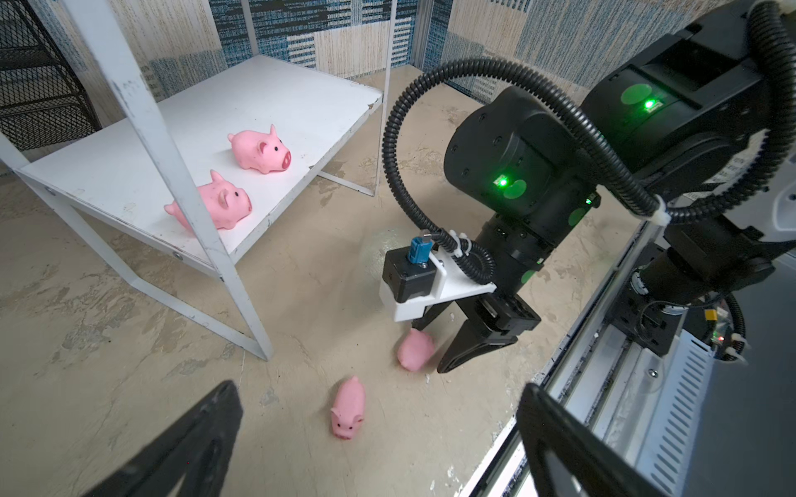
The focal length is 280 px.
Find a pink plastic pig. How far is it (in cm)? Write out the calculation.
Position in the image: (261, 152)
Edges: (235, 156), (284, 146)
Apparent span = √((284 - 235)² + (156 - 146)²) = 50 px
Real span ≈ 4.1 cm
Depth = focal length · real span / apparent span = 280 · 4.1 / 50 = 23.0 cm
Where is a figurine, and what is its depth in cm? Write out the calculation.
Position in the image: (416, 351)
Edges: (405, 368), (426, 334)
Apparent span = √((426 - 405)² + (368 - 334)²) = 40 px
Real span ≈ 4.3 cm
Depth = focal length · real span / apparent span = 280 · 4.3 / 40 = 30.1 cm
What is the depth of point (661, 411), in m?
0.31
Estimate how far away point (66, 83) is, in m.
0.42
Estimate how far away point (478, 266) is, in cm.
22.9
